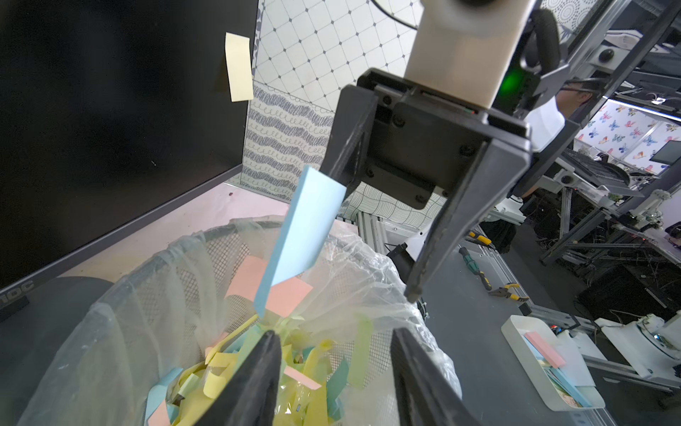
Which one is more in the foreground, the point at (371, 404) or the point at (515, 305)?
point at (371, 404)
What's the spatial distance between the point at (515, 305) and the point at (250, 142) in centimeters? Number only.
91.3
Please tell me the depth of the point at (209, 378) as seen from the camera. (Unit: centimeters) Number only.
24.3
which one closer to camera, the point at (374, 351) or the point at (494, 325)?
point at (374, 351)
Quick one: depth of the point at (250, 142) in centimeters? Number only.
68.3
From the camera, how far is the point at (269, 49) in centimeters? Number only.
54.8
